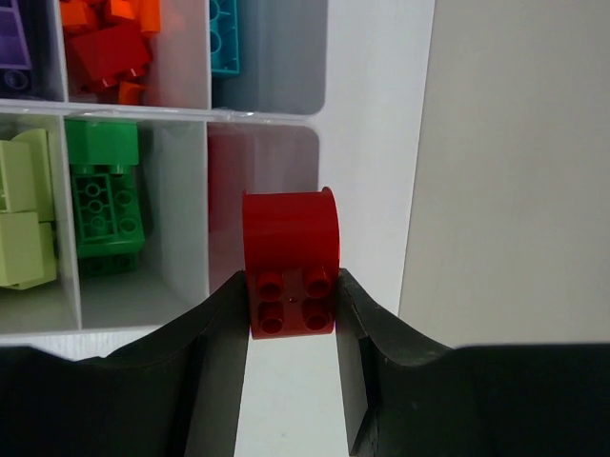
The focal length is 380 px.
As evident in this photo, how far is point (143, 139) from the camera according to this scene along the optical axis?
213 millimetres

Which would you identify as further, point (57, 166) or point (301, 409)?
point (301, 409)

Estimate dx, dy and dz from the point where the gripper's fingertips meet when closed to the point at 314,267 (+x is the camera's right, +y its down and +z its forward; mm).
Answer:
(8, -7, -17)

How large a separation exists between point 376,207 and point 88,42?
30.0cm

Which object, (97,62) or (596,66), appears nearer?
(97,62)

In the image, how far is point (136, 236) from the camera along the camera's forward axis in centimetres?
19.8

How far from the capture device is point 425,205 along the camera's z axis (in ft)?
1.409

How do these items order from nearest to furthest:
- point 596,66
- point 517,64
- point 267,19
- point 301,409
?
point 267,19 < point 596,66 < point 517,64 < point 301,409

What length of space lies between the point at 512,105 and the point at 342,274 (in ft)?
1.012

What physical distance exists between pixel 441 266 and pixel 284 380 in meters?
0.209

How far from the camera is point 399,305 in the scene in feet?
1.532

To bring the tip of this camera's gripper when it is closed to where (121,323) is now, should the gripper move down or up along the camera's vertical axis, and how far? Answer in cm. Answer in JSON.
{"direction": "down", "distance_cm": 2.3}

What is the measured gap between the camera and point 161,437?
0.063m

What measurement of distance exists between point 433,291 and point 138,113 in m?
0.367

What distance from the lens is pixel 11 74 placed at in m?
0.168

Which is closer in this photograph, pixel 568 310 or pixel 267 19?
pixel 267 19

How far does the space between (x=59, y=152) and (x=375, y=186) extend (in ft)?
0.994

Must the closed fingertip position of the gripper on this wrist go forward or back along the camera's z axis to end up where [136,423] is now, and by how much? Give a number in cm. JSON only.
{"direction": "back", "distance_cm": 9.3}

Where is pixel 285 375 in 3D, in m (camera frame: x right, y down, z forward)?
(-0.021, 0.142, 0.369)

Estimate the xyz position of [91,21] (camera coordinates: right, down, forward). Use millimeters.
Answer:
(-106, -104, 184)

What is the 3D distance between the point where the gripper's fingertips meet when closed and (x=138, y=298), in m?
0.095

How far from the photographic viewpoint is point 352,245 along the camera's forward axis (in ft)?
1.294

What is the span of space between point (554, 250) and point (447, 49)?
232 mm

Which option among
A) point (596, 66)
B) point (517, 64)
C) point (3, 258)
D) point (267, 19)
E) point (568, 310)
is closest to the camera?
point (3, 258)

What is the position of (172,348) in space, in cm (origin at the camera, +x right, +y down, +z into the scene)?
(-2.8, 2.4, 7.7)

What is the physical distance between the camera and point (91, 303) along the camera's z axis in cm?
18.7

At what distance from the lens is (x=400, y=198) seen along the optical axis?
43.1 cm
